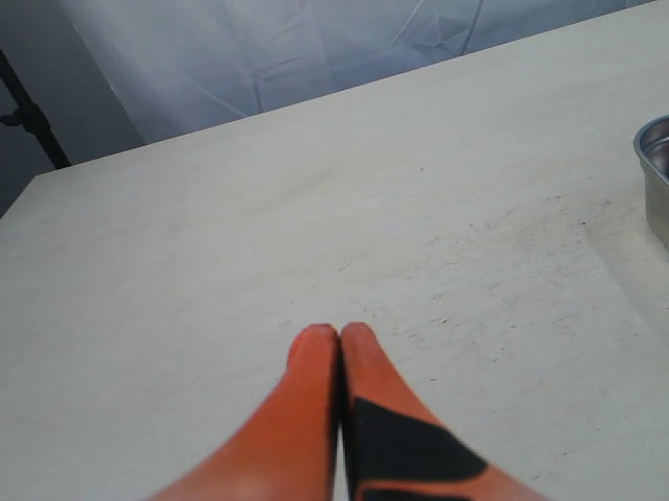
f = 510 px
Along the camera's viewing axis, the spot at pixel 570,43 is 601 millimeters out.
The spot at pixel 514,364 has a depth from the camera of 288 millimeters.
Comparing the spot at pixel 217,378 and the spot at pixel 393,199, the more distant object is the spot at pixel 393,199.
